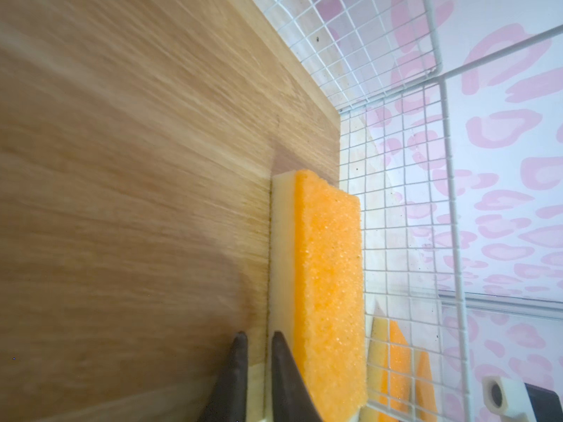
**So which is further, the spot at (519, 35) or the spot at (173, 294)?**
spot at (519, 35)

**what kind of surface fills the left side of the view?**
brown wood-grain surface

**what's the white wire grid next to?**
It's next to the orange and off-white sponge-like block.

**Does the spot at (306, 391) sit beyond the 3.2 cm mark from the camera? Yes or no?**
yes

**how much farther is the spot at (499, 114) compared to the spot at (104, 395)
I need it in centimeters. Just the number.**
24.7

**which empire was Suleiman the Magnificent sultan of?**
the Ottoman Empire

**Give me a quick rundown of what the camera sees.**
An orange and off-white sponge-like block is on a wood-grain surface, with dark gripper tips at the bottom edge. White wire grid panels run along the right, with more orange and yellow pieces and a white and black object at lower right. Behind that is a pale backdrop with pink blotches.

**the depth at the spot at (116, 139)? I need it in centimeters. Just the number.**
6.5

